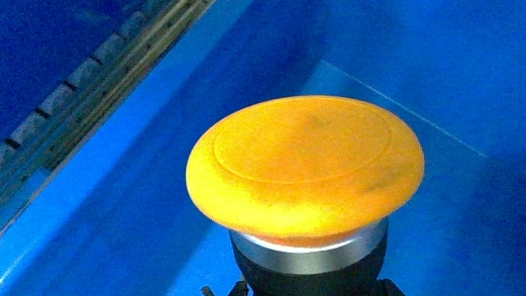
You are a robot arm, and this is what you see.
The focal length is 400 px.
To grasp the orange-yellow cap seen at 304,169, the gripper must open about 4.0 cm.
